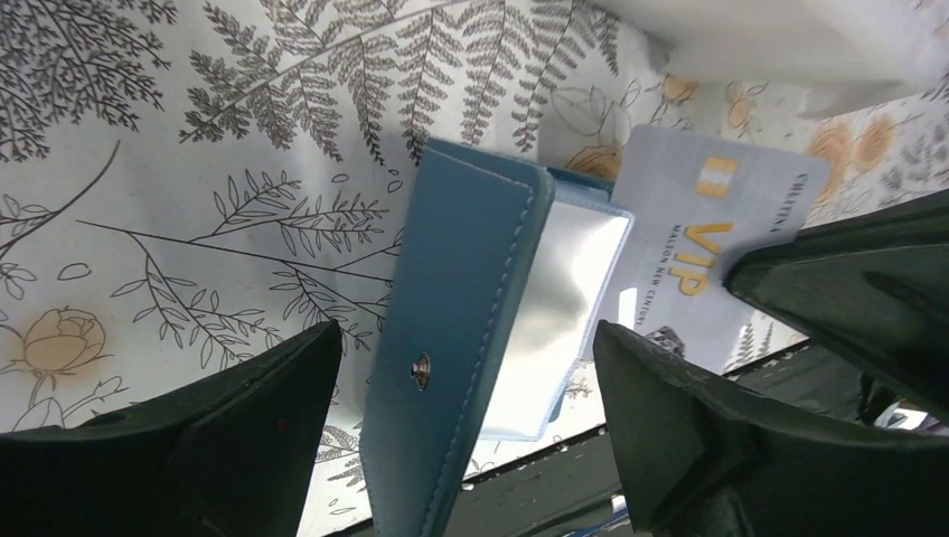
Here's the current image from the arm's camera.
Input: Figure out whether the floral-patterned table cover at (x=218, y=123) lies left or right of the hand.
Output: Left
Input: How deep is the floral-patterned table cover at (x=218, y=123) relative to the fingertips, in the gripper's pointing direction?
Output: Roughly 0.029 meters
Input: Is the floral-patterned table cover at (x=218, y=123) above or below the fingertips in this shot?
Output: Above
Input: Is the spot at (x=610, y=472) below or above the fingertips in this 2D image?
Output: Below
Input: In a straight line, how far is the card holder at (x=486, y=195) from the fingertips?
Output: Roughly 0.054 meters
